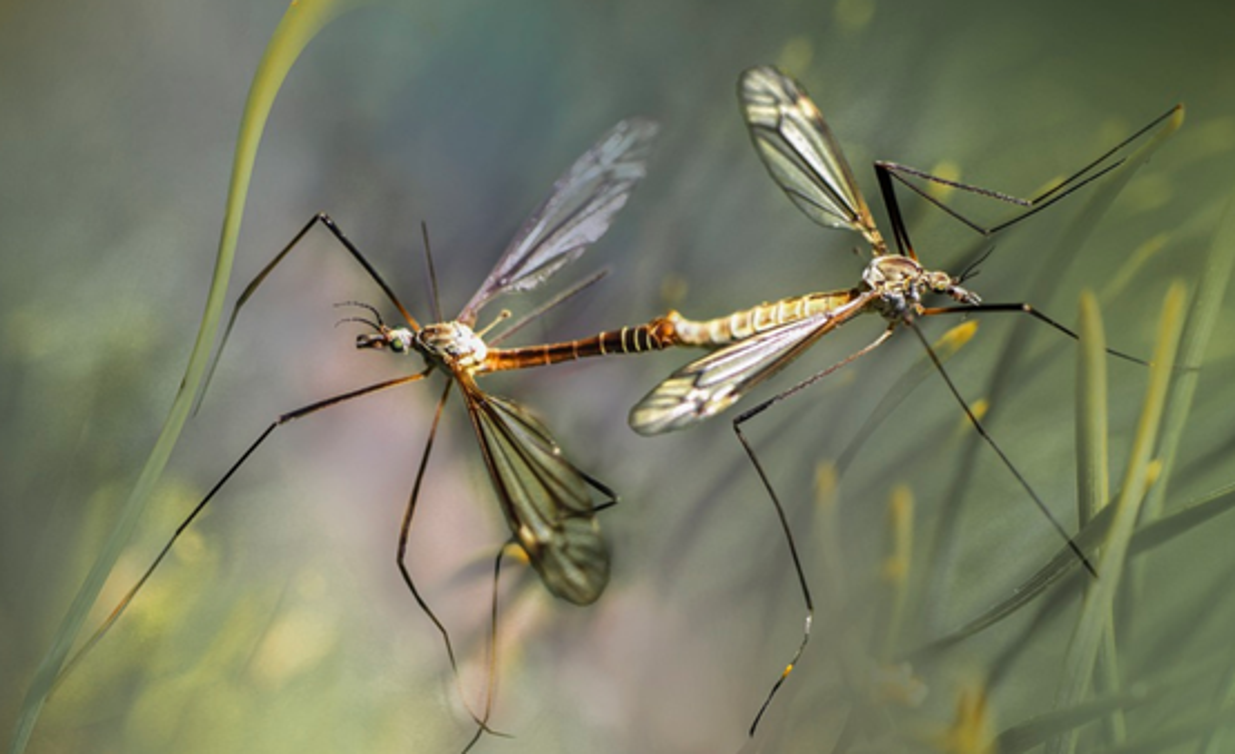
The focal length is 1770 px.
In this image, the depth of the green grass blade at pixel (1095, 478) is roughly 0.14 m.
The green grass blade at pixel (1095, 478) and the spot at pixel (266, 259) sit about 0.08 m from each other.
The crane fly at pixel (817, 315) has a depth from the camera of 0.14 m.
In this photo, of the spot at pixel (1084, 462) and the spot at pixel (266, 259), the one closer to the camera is the spot at pixel (1084, 462).
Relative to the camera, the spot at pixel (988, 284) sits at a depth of 0.14 m.
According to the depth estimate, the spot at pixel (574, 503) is 0.15 m from the camera.
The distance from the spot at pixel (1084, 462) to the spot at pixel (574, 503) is 0.04 m.
